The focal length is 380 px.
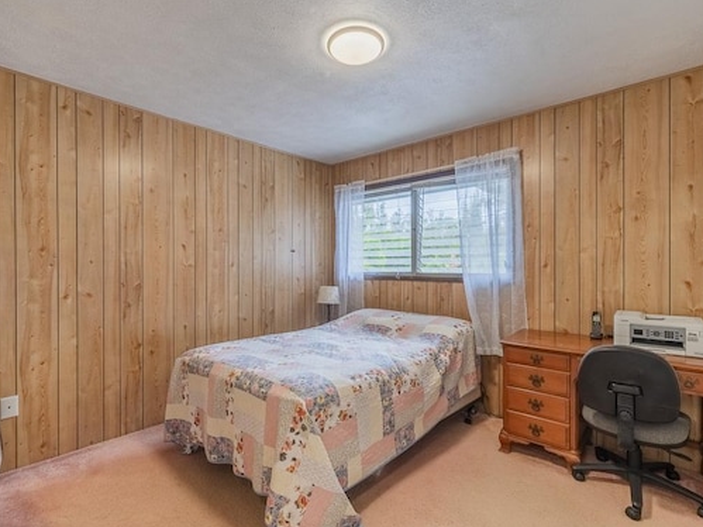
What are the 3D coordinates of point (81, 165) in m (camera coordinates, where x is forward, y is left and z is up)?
(2.54, 1.80, 0.65)

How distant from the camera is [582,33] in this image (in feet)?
6.41

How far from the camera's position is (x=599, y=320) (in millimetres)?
2569

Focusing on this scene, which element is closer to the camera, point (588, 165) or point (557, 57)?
point (557, 57)

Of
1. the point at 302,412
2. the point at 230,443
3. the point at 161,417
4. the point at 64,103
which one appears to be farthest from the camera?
the point at 161,417

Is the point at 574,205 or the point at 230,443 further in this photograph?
the point at 574,205

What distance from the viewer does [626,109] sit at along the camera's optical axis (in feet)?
8.37

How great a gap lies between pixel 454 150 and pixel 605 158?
3.73ft

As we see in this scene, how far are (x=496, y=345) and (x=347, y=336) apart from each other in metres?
1.18

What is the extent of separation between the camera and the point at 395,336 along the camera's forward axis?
311cm

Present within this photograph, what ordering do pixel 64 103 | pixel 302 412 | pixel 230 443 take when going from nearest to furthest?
pixel 302 412, pixel 230 443, pixel 64 103

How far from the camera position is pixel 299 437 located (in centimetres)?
170

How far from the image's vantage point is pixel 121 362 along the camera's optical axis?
8.92 ft

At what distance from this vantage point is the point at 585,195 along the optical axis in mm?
2719

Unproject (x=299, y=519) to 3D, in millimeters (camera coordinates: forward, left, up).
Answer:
(1624, 225, -1101)

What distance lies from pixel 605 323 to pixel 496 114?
170 cm

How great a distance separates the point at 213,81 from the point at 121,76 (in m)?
0.54

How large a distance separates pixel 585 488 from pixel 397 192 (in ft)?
8.86

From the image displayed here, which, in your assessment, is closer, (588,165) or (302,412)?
(302,412)

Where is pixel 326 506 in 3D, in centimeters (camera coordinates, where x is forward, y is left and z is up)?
(168, 11, -108)

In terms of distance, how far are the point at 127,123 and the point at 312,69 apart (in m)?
1.47

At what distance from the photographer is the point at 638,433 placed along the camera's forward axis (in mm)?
1937

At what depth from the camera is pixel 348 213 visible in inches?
161
